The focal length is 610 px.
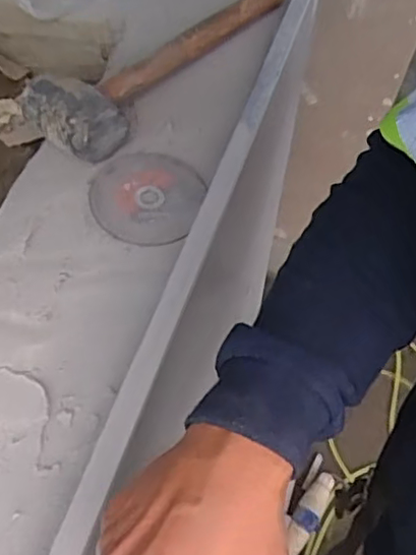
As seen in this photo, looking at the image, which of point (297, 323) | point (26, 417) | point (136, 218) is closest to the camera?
point (297, 323)

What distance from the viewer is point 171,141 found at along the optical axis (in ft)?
1.92

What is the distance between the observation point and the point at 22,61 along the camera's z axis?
801 millimetres

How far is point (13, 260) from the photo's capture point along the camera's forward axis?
1.647ft

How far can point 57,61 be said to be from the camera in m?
0.78

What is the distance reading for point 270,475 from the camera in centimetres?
28.2

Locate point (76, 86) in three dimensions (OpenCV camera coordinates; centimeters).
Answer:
(-11.8, -17.2, 53.5)

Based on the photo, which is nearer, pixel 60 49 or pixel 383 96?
pixel 60 49

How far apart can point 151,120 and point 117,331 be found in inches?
9.20

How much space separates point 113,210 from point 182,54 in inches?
8.13

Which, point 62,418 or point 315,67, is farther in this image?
point 315,67

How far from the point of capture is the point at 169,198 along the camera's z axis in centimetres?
54.4

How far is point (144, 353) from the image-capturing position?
0.42 m

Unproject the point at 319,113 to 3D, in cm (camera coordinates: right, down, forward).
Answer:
(20.5, -30.1, 110.5)

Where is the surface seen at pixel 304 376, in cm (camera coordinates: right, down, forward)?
(4.6, 4.7, 29.6)

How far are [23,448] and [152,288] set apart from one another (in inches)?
6.05

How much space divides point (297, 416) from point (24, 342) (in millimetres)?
248

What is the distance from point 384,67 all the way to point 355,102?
0.257ft

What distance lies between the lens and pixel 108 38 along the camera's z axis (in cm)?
71.7

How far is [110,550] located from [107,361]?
0.586 ft

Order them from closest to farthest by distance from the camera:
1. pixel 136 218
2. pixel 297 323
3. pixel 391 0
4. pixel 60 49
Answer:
pixel 297 323 → pixel 136 218 → pixel 60 49 → pixel 391 0

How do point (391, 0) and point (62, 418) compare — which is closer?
point (62, 418)

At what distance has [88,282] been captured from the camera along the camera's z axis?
19.43 inches
